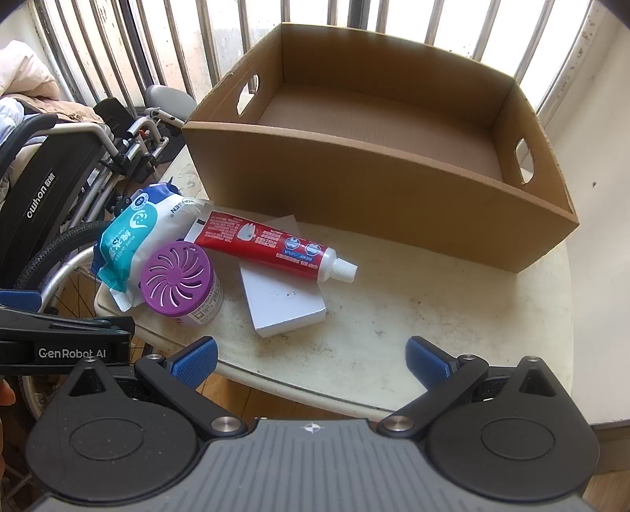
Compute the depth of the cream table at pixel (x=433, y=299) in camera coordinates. ~10.0 inches
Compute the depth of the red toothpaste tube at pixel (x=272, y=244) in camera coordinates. ~9.2 inches
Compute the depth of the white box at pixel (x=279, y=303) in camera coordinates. ~9.2 inches
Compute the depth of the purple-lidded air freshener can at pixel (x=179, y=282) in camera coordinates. ~8.8 inches
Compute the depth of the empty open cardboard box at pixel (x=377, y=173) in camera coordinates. ~8.4 inches
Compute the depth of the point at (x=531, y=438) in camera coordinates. ~1.6 inches
